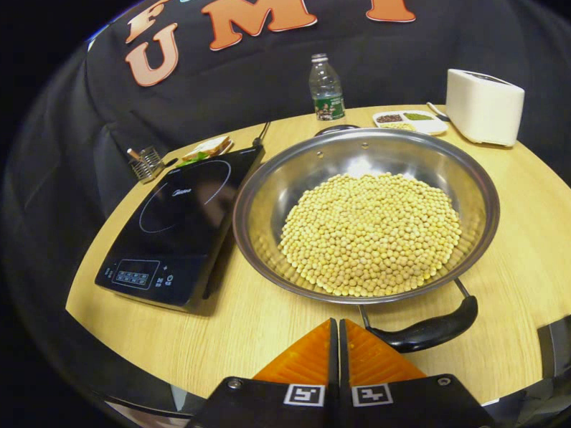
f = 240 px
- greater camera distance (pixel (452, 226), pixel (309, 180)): pixel (309, 180)
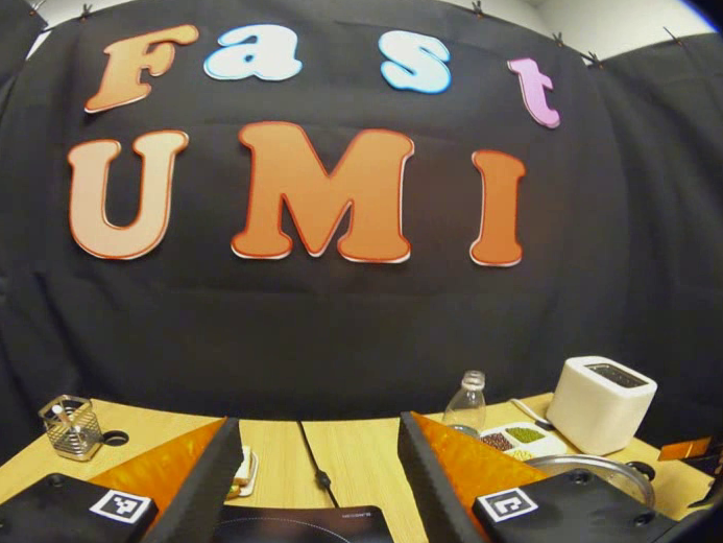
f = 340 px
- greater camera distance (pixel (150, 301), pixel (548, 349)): pixel (548, 349)
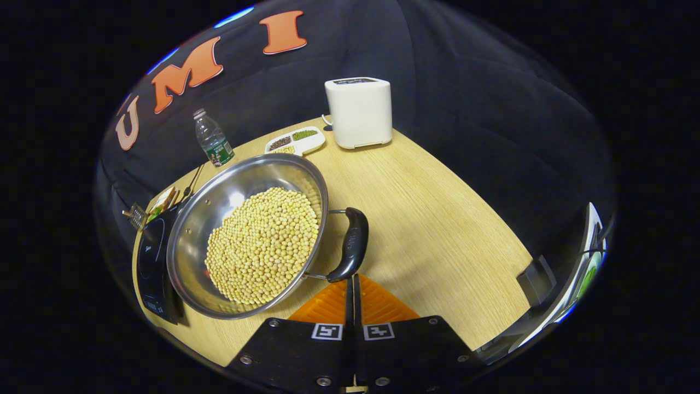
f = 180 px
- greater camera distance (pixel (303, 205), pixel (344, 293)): pixel (303, 205)
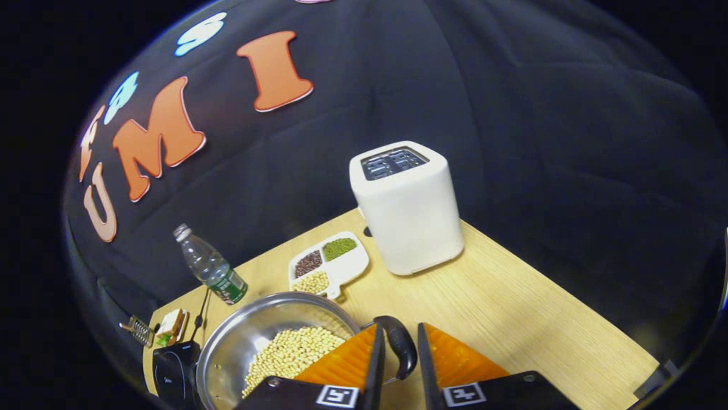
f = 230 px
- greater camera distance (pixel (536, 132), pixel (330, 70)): pixel (330, 70)
